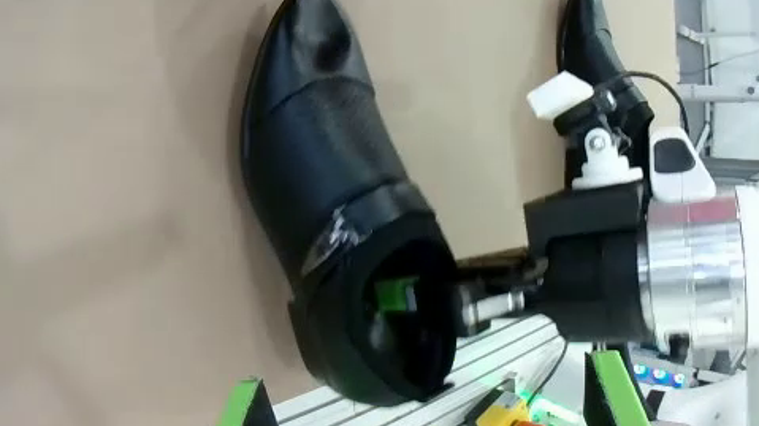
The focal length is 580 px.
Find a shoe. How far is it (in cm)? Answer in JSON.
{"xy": [352, 228], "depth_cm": 31.7}
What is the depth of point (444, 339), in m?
0.331
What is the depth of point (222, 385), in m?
0.371
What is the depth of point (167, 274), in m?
0.335
